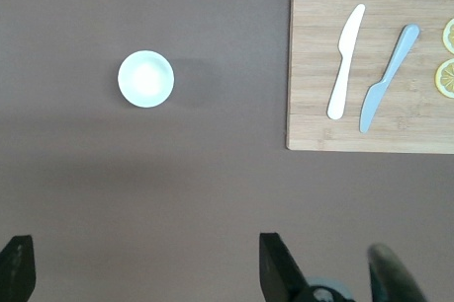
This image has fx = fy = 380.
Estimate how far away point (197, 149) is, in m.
0.60
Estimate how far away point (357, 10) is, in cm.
55.8
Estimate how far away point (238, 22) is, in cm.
58.6
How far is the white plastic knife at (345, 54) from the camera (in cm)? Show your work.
Real size ~ 16.9 cm
Edge pixels: (332, 119), (355, 6)
Apparent size = sqrt((355 - 332)**2 + (119 - 6)**2) = 115 px
Distance from the camera = focal length * real size / apparent size = 380 * 16.9 / 115 = 55.8 cm
